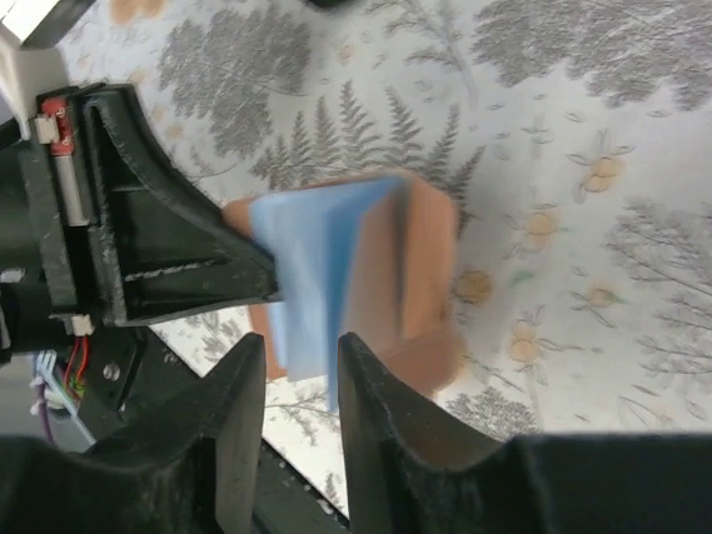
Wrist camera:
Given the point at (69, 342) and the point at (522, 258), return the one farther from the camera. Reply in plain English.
Between the point at (69, 342) and the point at (522, 258), the more distant from the lens is the point at (69, 342).
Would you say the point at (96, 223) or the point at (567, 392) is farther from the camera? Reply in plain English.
As for the point at (96, 223) and the point at (567, 392), the farther away is the point at (567, 392).
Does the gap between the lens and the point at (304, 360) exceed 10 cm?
Yes.
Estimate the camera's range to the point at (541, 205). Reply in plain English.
Seen from the camera, the point at (541, 205) lies at a depth of 26.6 cm.
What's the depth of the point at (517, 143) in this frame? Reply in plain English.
The distance from the camera to the point at (517, 143) is 27.3 cm.
